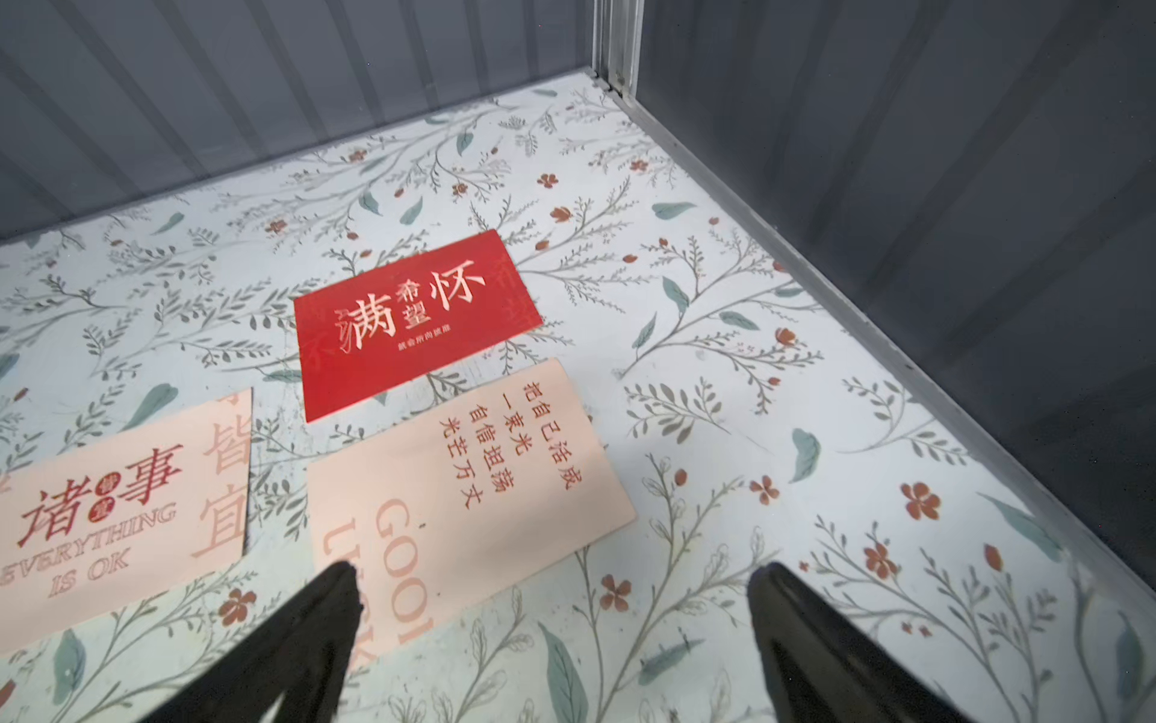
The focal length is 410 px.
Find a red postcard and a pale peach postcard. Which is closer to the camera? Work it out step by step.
Red postcard: at (427, 309), depth ≈ 26.2 cm
Pale peach postcard: at (122, 518), depth ≈ 20.1 cm
Comparison: 20.1 < 26.2
Closer: pale peach postcard
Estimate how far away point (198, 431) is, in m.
0.225
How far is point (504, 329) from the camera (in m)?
0.249
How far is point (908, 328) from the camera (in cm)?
25.7
